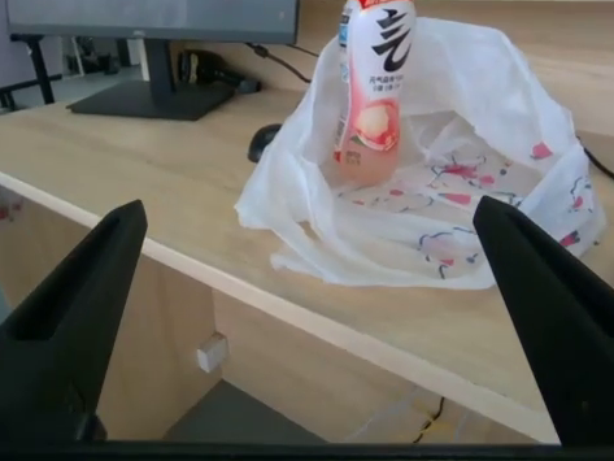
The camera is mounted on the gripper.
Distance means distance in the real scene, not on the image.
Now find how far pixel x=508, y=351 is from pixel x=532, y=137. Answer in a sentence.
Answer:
The actual distance between pixel x=532, y=137 and pixel x=508, y=351 is close to 25.2 cm.
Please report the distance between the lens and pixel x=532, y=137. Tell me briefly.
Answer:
By my estimate, pixel x=532, y=137 is 42.0 cm from the camera.
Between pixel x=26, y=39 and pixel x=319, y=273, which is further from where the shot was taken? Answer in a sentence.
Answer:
Between pixel x=319, y=273 and pixel x=26, y=39, the one lying at greater depth is pixel x=26, y=39.
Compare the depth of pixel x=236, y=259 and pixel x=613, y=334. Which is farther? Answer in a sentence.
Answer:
In this photo, of pixel x=236, y=259 and pixel x=613, y=334, the more distant one is pixel x=236, y=259.
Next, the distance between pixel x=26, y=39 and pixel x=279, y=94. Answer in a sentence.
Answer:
In the real scene, pixel x=26, y=39 and pixel x=279, y=94 are separated by 54.8 cm, point to point.
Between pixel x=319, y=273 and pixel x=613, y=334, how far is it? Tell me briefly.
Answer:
Pixel x=613, y=334 and pixel x=319, y=273 sit about 19.4 cm from each other.
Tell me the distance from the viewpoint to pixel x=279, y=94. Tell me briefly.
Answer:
Pixel x=279, y=94 is at a depth of 74.3 cm.
